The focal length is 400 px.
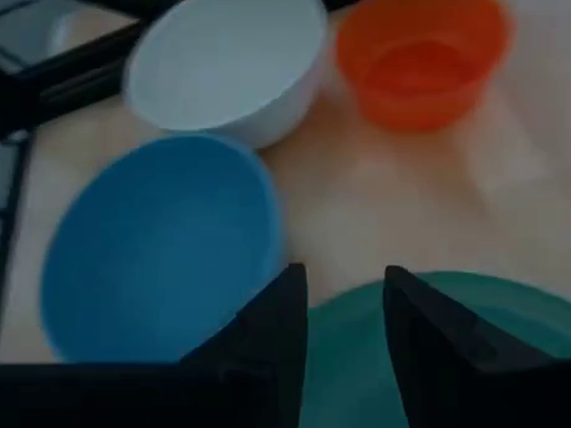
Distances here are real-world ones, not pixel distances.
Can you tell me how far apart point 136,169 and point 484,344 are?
0.262m

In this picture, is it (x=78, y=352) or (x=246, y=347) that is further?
(x=78, y=352)

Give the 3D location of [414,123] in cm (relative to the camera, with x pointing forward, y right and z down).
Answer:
(28.4, 9.2, -6.4)

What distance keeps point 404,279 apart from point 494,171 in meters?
0.205

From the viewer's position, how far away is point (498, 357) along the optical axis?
5.9cm

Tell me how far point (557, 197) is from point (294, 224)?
0.169 meters

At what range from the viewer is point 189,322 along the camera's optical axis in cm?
26.6

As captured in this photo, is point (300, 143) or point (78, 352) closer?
point (78, 352)

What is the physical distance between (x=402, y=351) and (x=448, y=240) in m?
0.181

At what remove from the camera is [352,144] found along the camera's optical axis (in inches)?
11.96

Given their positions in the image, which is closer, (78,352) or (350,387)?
(350,387)

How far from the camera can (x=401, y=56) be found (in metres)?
0.327

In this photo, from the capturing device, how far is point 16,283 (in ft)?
1.142

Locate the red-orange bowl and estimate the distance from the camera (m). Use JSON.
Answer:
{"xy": [422, 56], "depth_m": 0.320}

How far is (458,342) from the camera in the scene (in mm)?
63

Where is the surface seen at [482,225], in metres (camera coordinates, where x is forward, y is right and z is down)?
(0.247, 0.123, 0.007)

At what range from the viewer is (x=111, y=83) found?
0.415 metres

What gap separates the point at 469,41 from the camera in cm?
30.7
